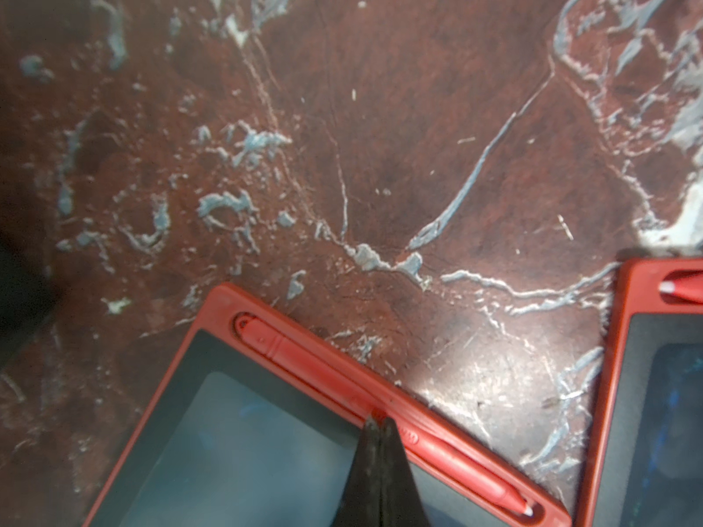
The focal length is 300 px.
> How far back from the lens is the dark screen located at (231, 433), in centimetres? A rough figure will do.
10 cm
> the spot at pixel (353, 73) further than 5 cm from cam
yep
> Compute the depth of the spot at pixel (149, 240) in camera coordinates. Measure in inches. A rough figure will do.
4 in
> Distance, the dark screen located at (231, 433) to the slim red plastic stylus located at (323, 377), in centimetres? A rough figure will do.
4 cm
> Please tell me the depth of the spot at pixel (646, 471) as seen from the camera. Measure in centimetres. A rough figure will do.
9 cm
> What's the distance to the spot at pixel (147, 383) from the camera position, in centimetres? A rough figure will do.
11 cm
